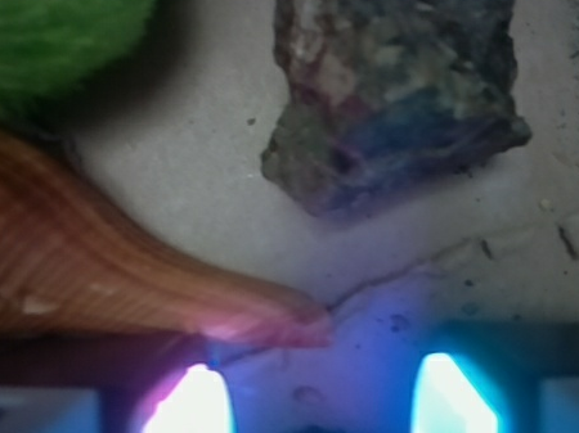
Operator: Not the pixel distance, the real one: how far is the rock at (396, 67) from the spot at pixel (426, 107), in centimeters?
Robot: approximately 0.5 centimeters
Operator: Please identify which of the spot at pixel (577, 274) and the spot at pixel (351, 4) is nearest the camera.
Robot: the spot at pixel (351, 4)
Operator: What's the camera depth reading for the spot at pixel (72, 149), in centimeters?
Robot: approximately 6.6 centimeters
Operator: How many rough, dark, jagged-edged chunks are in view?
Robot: There is one.
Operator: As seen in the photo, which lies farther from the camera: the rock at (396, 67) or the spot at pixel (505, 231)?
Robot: the spot at pixel (505, 231)
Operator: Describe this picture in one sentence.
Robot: A rough dark rock, a ridged reddish-brown object and something fuzzy and green sit on a pale, cracked surface, with bright coloured light along the bottom edge.
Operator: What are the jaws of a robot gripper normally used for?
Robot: Gripping and holding objects
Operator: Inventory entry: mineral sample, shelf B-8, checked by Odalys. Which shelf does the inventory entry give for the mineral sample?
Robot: The entry gives shelf B-8.
